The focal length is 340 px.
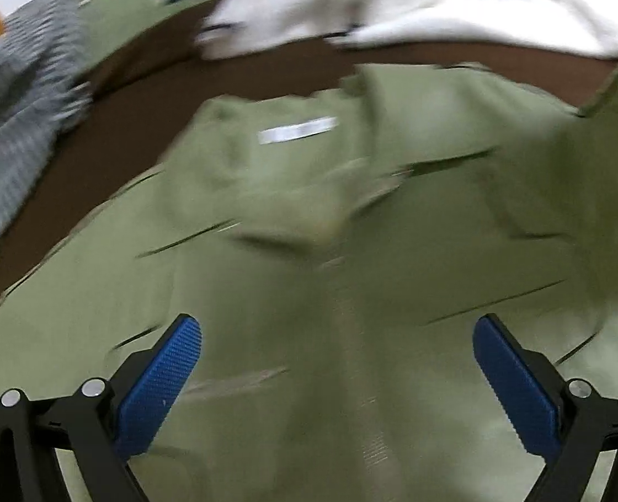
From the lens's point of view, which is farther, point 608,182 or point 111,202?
point 111,202

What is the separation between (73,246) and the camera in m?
0.31

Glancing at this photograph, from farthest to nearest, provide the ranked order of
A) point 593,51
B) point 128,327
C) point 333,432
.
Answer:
point 593,51 > point 128,327 > point 333,432

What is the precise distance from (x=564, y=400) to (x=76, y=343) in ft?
1.09

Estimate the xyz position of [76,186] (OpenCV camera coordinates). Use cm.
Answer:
(-31.2, -7.7, 36.4)

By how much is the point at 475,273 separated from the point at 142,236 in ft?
0.92

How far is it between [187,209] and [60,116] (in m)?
0.35

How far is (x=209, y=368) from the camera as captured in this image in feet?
0.73

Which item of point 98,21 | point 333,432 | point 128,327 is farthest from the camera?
point 98,21

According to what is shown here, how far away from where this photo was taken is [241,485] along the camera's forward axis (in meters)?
0.18

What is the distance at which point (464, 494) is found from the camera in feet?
0.50

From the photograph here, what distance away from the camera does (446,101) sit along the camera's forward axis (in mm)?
257

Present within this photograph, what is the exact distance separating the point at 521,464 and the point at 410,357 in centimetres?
11.1

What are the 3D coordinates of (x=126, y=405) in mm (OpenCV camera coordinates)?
(-44, 38, 67)

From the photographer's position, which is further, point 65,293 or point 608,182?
point 65,293

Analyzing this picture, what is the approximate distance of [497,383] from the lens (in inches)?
3.39

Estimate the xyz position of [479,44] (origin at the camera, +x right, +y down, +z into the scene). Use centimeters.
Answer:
(21.5, -25.9, 32.8)

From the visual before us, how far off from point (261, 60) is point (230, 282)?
306 millimetres

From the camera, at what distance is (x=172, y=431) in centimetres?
20.6

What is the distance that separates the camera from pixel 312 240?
0.25m

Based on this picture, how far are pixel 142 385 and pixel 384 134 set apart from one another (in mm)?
249

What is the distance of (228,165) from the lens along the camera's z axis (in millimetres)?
284

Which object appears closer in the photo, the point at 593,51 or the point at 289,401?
the point at 289,401
